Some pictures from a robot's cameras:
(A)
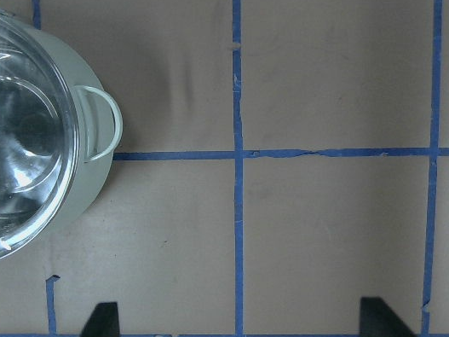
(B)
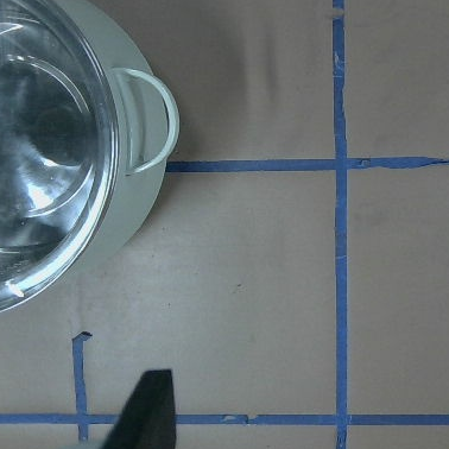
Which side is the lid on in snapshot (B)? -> left
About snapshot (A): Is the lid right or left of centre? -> left
